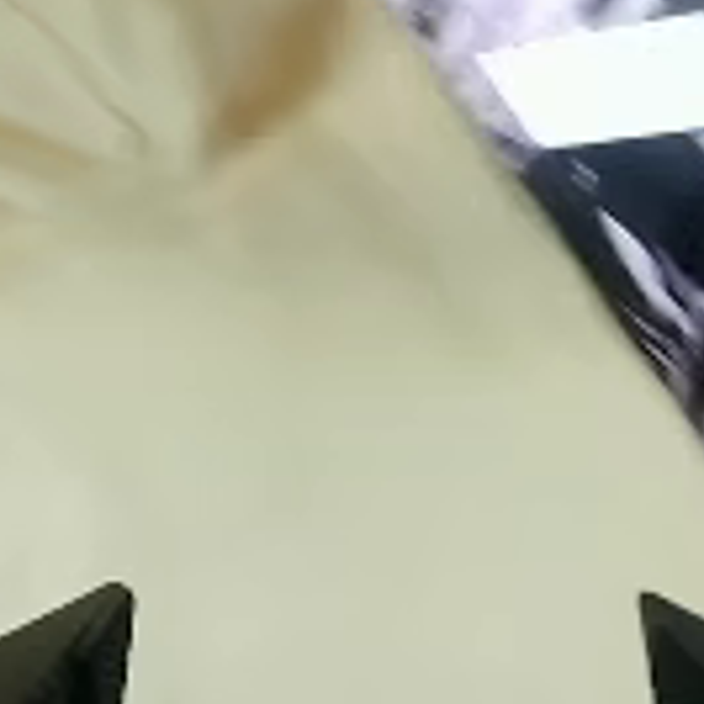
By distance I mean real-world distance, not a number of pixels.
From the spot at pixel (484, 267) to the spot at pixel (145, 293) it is 107 millimeters.
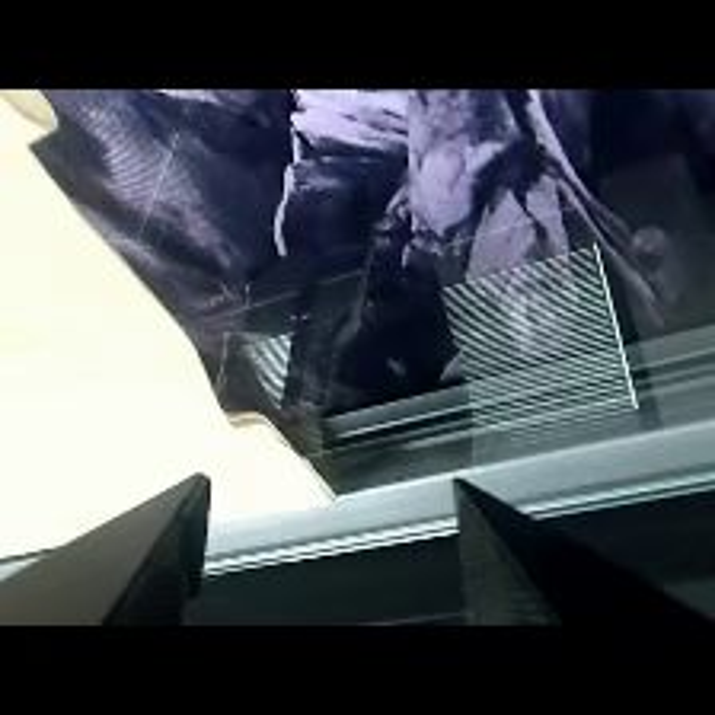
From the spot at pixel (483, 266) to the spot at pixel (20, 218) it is 140 millimeters.
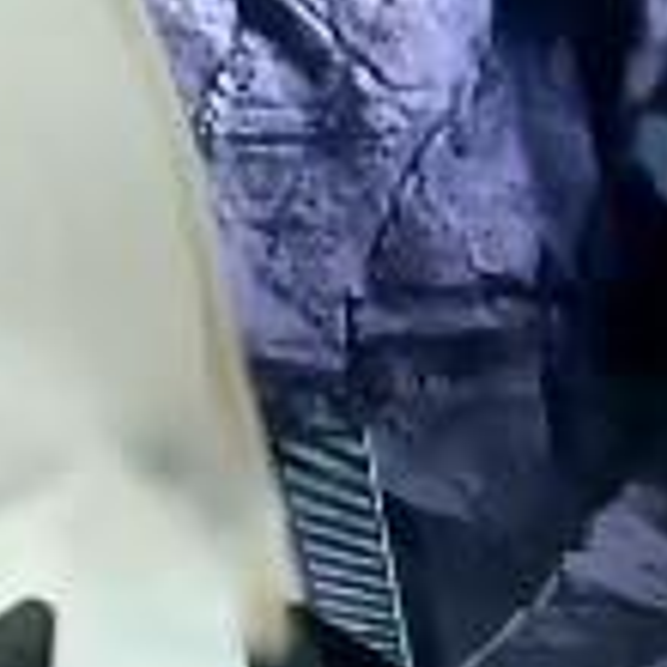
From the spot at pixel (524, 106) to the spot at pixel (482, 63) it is 9 millimeters.
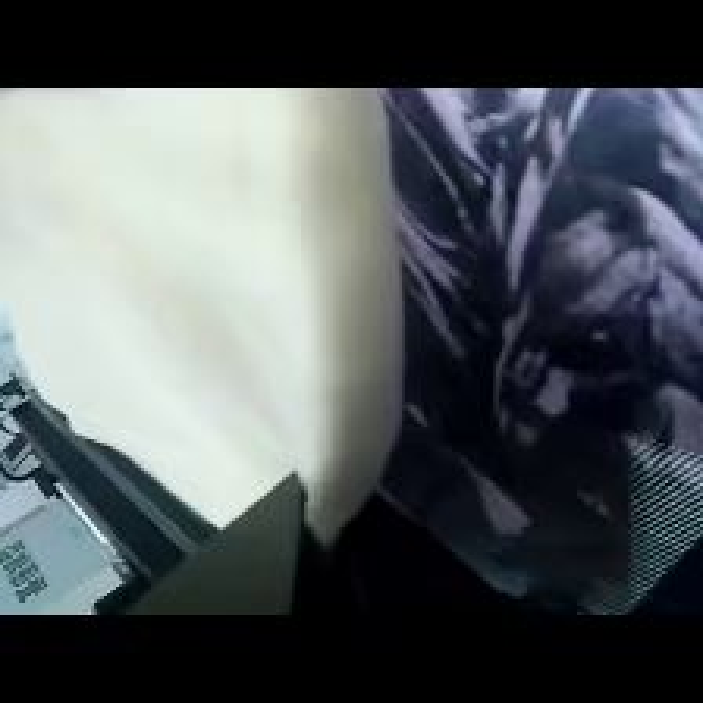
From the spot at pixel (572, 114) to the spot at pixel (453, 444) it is 103 millimeters.
